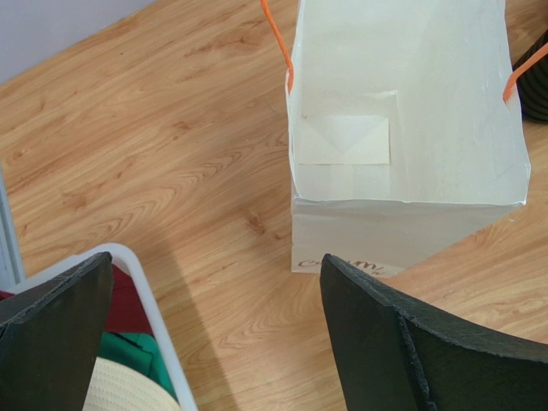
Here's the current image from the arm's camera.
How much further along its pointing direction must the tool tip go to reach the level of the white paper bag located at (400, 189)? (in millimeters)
243
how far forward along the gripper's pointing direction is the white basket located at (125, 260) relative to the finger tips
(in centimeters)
13.9
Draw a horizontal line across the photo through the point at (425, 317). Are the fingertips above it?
yes
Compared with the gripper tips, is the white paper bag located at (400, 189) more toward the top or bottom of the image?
top
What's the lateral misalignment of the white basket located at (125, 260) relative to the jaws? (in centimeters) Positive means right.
-9.5
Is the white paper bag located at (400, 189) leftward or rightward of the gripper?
right
